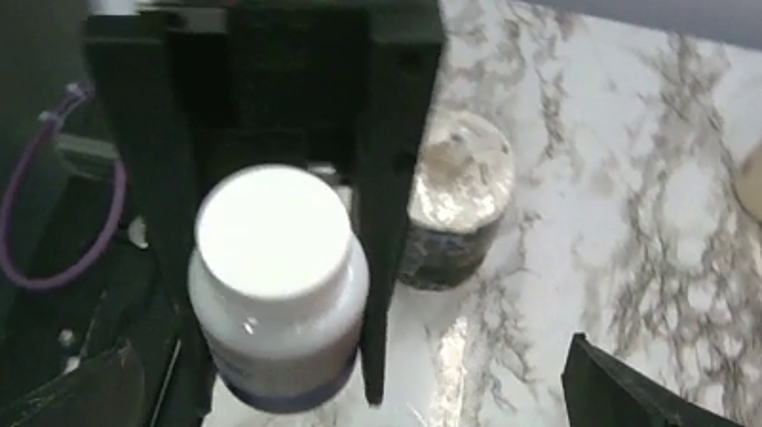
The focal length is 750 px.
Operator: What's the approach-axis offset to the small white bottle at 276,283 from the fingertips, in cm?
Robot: 3.3
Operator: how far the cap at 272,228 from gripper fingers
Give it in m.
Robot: 0.054
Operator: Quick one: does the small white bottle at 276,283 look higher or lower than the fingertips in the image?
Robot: higher
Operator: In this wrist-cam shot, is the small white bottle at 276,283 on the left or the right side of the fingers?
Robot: left
